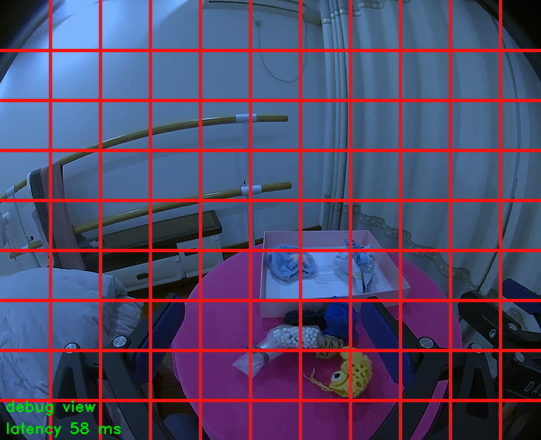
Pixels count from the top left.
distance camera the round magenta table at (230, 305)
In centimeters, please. About 39.8 cm
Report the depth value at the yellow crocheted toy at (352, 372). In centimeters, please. About 23.0 cm
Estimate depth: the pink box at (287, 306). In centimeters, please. About 35.5 cm
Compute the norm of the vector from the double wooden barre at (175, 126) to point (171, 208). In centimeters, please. About 48.5 cm
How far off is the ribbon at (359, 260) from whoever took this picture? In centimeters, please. About 41.9 cm
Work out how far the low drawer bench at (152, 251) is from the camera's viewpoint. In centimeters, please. About 124.3 cm
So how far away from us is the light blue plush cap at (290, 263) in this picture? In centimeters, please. About 47.8 cm
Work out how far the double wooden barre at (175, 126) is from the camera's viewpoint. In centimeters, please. About 100.0 cm
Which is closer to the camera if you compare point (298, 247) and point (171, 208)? Point (298, 247)
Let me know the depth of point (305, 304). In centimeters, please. About 35.1 cm
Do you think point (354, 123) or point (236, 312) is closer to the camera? Point (236, 312)
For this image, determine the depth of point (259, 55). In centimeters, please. About 116.9 cm
